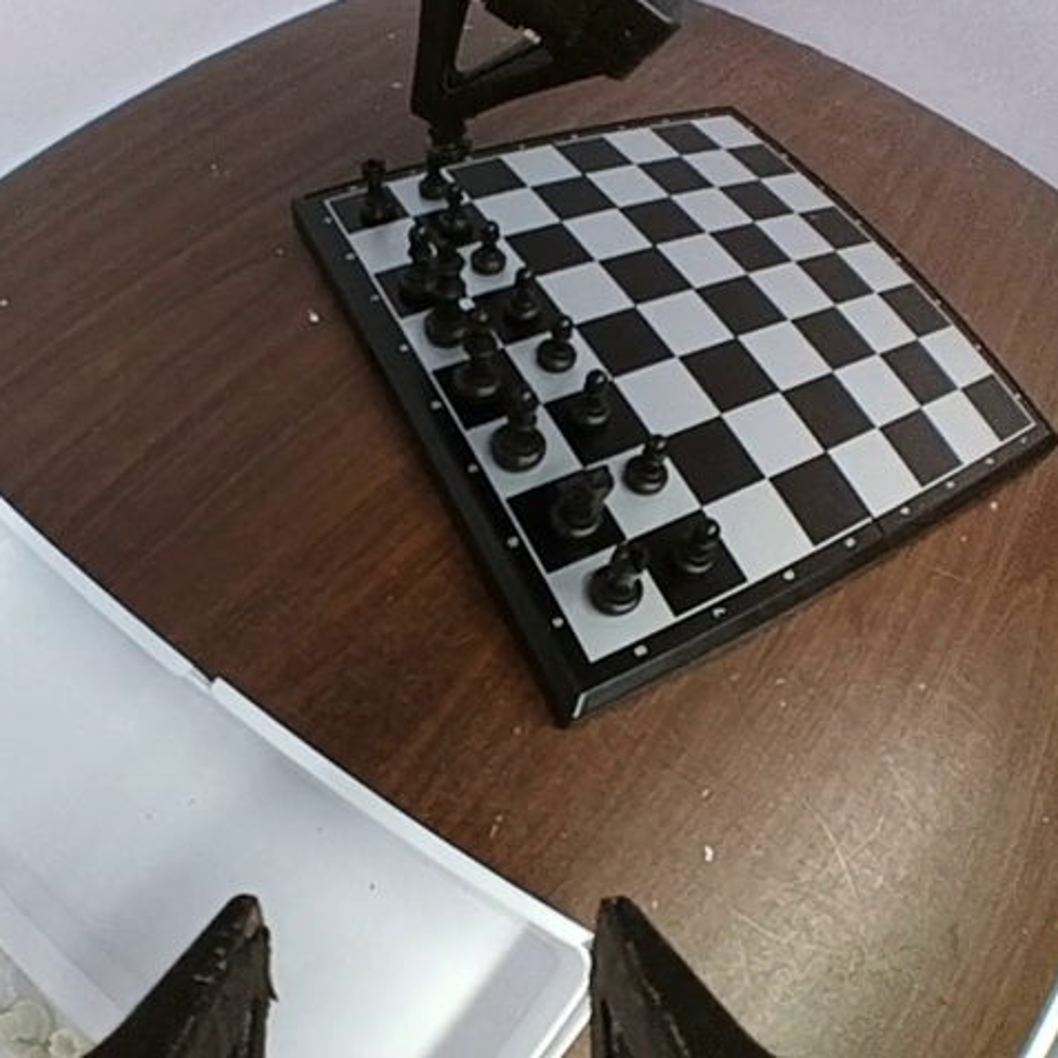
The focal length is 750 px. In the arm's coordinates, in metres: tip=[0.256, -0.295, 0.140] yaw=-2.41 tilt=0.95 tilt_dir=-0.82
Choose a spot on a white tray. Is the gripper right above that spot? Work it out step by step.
White tray: pixel (76, 792)
Spot straight below the gripper: (443, 936)
Error right in the image ~ -0.122 m
Error up in the image ~ 0.039 m
Image right, in the arm's axes = (cos(yaw), sin(yaw)) = (cos(-2.41), sin(-2.41)) = (-0.744, -0.668)
Image up, in the arm's axes = (-sin(yaw), cos(yaw)) = (0.668, -0.744)
Move = error right * image right + error up * image up = -0.122 * (-0.744, -0.668) + 0.039 * (0.668, -0.744) = (0.117, 0.052) m
Target = tip + move = (0.256, -0.295) + (0.117, 0.052) = (0.373, -0.243) m
Distance to move = sqrt(0.117**2 + 0.052**2) = 0.128 m
Lined up (within 0.02 m)? 0.128 >= 0.02, so no
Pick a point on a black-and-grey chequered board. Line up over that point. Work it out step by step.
Black-and-grey chequered board: pixel (830, 404)
Spot straight below the gripper: (443, 936)
Error right in the image ~ 0.161 m
Error up in the image ~ 0.186 m
Image right, in the arm's axes = (cos(yaw), sin(yaw)) = (cos(-2.41), sin(-2.41)) = (-0.744, -0.668)
Image up, in the arm's axes = (-sin(yaw), cos(yaw)) = (0.668, -0.744)
Move = error right * image right + error up * image up = 0.161 * (-0.744, -0.668) + 0.186 * (0.668, -0.744) = (0.004, -0.246) m
Target = tip + move = (0.256, -0.295) + (0.004, -0.246) = (0.260, -0.541) m
Distance to move = sqrt(0.004**2 + (-0.246)**2) = 0.246 m
Lined up to begin with (within 0.02 m)? 0.246 >= 0.02, so no
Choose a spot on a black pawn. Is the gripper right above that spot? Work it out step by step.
Black pawn: pixel (553, 353)
Spot straight below the gripper: (443, 936)
Error right in the image ~ 0.044 m
Error up in the image ~ 0.203 m
Image right, in the arm's axes = (cos(yaw), sin(yaw)) = (cos(-2.41), sin(-2.41)) = (-0.744, -0.668)
Image up, in the arm's axes = (-sin(yaw), cos(yaw)) = (0.668, -0.744)
Move = error right * image right + error up * image up = 0.044 * (-0.744, -0.668) + 0.203 * (0.668, -0.744) = (0.103, -0.180) m
Target = tip + move = (0.256, -0.295) + (0.103, -0.180) = (0.359, -0.475) m
Distance to move = sqrt(0.103**2 + (-0.180)**2) = 0.207 m
Lined up (within 0.02 m)? 0.207 >= 0.02, so no
